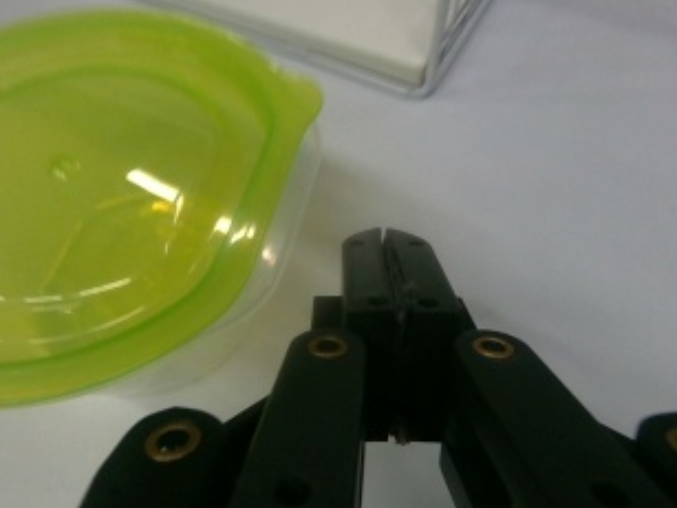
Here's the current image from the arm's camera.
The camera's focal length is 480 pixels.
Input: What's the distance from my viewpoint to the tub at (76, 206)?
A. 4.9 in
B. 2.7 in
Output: A.
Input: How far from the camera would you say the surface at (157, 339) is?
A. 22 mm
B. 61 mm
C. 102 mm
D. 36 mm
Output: C.
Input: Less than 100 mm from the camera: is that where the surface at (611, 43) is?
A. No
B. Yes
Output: A.
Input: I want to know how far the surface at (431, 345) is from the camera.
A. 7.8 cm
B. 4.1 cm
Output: A.
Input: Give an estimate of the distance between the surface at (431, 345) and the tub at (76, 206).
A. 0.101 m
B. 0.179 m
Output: A.
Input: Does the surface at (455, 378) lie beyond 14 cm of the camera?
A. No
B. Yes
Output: A.
